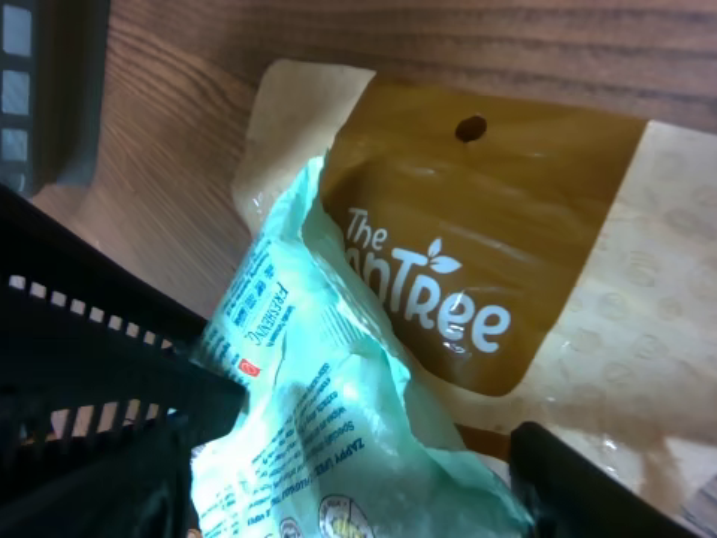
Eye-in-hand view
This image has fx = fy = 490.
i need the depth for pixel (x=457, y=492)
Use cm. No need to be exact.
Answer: roughly 9 cm
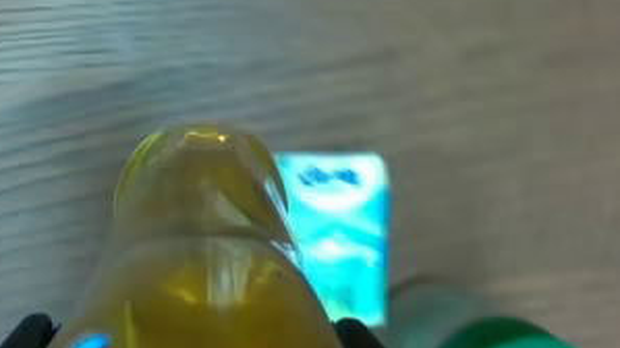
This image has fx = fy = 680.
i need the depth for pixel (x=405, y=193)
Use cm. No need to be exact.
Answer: roughly 33 cm
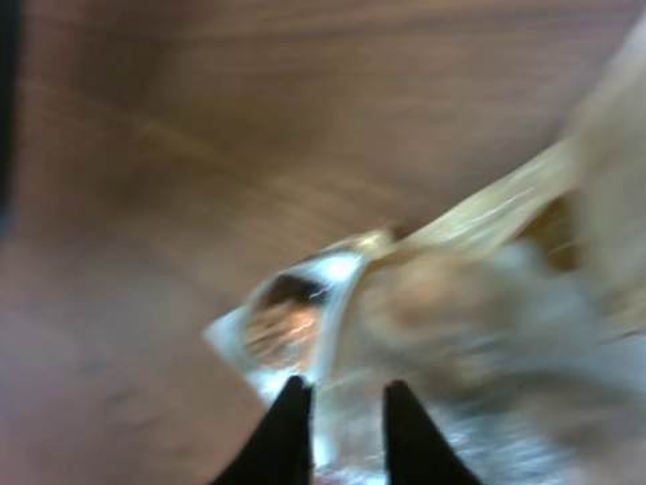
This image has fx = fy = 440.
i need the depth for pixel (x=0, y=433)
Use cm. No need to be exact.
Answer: roughly 39 cm
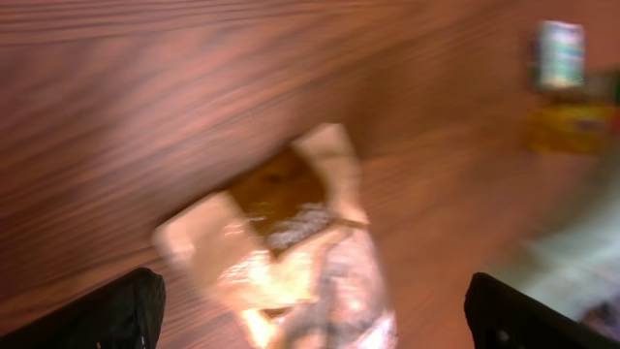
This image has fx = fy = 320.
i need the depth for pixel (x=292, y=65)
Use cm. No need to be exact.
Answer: roughly 23 cm
